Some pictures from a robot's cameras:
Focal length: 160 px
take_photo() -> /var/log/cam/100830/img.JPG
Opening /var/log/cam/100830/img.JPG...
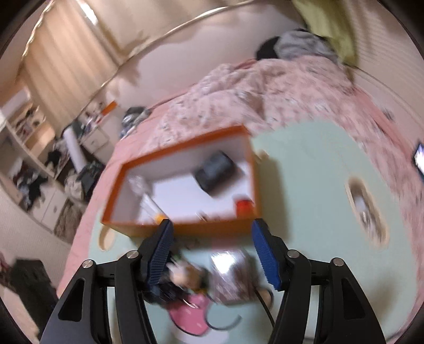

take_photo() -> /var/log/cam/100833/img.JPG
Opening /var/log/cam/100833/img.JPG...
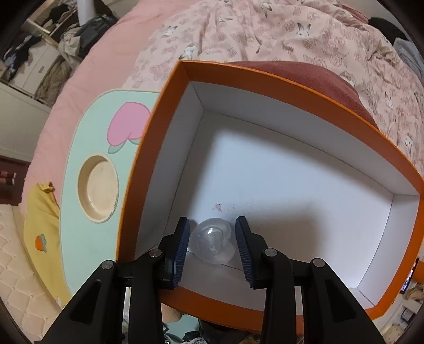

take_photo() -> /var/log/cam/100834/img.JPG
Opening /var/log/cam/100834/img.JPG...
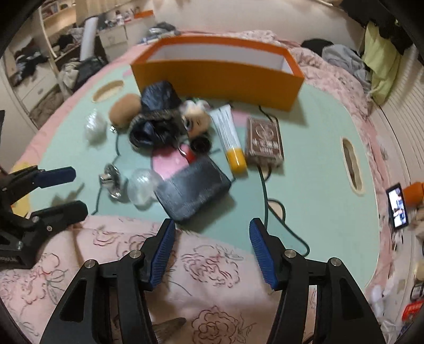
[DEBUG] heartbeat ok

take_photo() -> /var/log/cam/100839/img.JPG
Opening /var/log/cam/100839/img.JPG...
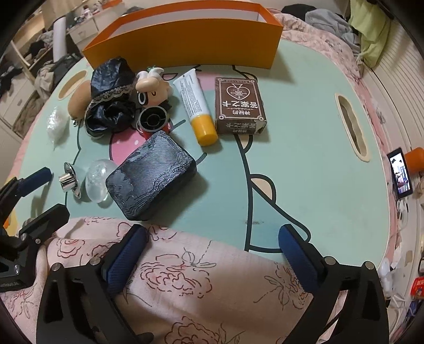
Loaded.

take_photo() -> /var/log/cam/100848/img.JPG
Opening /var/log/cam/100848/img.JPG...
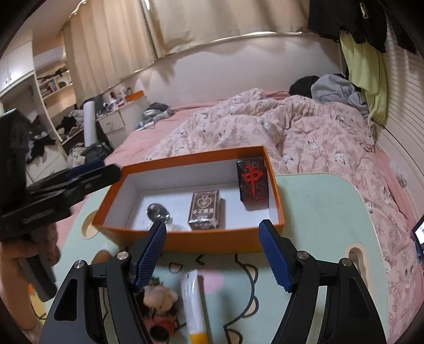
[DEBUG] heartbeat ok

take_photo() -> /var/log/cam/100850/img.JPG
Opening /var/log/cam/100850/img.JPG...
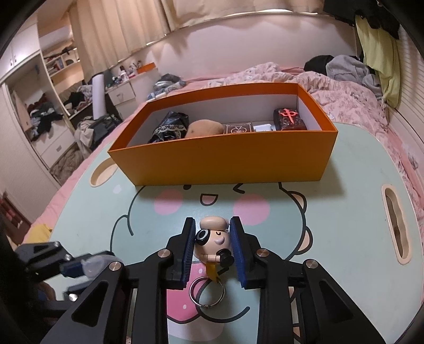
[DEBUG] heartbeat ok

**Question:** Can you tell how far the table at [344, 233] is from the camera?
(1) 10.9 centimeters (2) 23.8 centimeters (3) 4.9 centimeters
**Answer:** 1

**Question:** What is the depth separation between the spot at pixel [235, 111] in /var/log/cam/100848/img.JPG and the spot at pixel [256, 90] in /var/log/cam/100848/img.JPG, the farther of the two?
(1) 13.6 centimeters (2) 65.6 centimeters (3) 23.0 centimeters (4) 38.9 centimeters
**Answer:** 1

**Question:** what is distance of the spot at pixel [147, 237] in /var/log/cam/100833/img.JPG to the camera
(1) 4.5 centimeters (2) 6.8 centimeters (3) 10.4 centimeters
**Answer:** 3

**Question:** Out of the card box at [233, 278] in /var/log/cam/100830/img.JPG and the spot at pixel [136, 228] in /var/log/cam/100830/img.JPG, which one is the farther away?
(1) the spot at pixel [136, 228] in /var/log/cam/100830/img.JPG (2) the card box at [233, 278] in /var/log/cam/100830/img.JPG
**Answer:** 1

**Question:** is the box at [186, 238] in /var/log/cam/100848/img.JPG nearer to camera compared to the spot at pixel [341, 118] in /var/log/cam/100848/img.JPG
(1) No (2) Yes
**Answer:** 2

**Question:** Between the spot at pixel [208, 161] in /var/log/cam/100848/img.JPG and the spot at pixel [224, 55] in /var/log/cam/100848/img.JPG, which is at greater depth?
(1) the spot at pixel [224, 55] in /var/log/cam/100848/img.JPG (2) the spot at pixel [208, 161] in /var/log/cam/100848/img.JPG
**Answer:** 1

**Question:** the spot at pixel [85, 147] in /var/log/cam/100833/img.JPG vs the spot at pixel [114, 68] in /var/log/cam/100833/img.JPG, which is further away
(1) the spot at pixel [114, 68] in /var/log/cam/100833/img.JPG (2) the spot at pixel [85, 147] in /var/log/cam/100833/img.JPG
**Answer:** 1

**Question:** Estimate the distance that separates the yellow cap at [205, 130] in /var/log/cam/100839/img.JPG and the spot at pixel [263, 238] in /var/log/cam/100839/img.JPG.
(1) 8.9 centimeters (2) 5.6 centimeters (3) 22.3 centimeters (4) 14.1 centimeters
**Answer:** 1

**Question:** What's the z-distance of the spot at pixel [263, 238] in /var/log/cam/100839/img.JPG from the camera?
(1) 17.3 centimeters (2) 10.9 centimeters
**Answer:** 2

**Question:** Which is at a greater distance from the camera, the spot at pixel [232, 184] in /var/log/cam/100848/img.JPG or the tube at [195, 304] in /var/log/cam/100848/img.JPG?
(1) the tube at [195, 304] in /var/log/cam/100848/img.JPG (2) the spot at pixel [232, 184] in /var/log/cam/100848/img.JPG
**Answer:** 2

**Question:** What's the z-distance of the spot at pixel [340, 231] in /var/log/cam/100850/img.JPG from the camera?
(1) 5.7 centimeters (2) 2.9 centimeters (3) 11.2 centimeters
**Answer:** 3

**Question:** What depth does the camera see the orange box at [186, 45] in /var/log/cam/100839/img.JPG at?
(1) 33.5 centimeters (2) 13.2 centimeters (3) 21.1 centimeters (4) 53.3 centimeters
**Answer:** 2

